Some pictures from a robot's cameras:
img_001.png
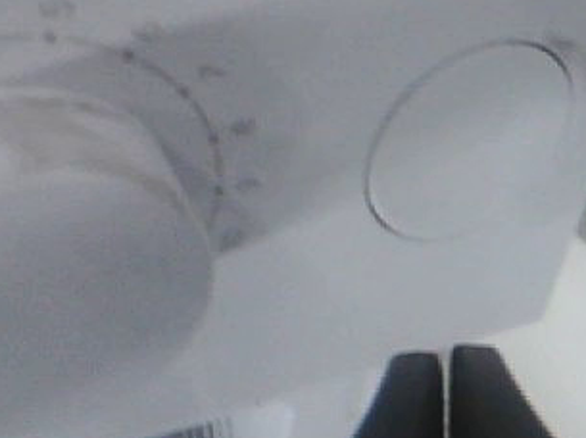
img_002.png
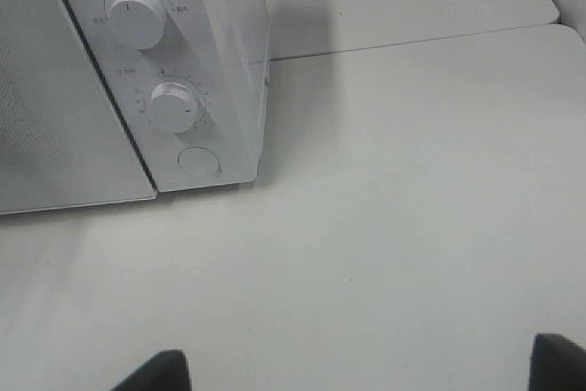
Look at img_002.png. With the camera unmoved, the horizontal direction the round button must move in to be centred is right.
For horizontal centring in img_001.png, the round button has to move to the left.
